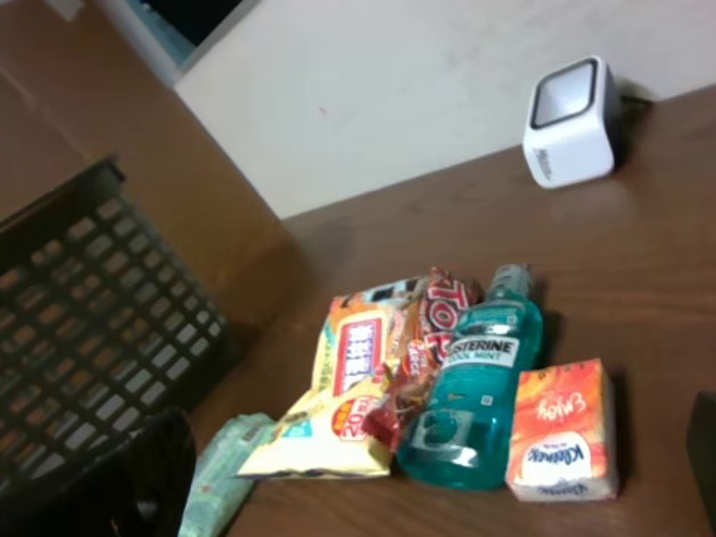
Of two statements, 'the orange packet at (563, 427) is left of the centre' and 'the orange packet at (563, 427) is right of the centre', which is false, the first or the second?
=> the first
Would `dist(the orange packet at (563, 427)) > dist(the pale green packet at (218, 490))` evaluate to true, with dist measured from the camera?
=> no
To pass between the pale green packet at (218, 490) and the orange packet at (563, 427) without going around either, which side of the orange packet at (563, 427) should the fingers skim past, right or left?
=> left
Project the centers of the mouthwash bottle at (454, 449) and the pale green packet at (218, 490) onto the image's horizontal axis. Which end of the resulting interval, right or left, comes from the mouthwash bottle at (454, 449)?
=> right
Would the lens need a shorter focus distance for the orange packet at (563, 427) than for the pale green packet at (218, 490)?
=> yes
